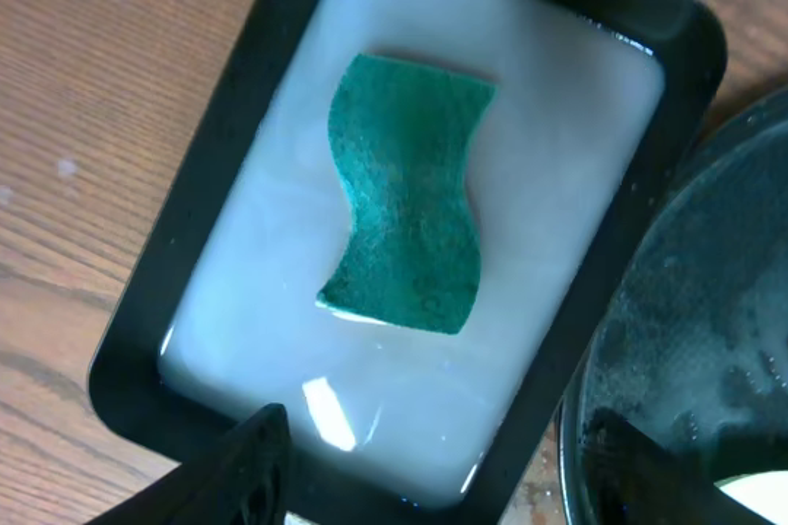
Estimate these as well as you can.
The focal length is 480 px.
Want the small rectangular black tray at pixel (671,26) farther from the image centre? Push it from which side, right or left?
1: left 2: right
1
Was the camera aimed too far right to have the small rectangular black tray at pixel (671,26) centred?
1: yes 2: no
2
